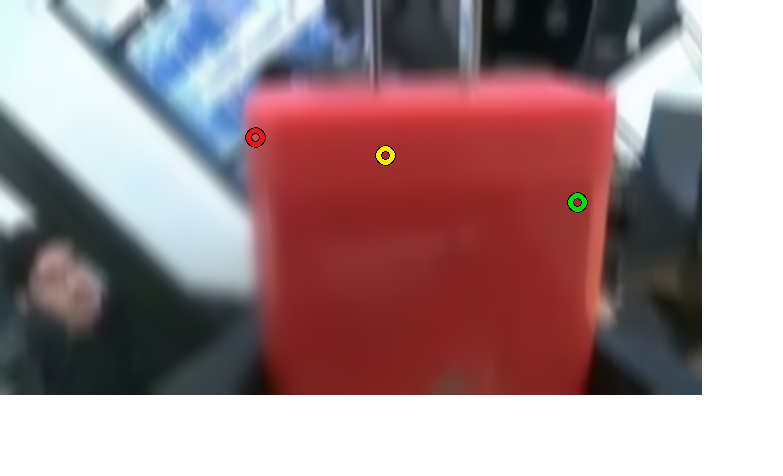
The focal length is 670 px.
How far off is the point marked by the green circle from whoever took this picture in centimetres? 8.0
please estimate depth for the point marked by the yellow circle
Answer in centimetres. 7.7
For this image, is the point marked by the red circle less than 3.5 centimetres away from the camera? No
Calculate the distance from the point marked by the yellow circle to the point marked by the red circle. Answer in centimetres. 1.5
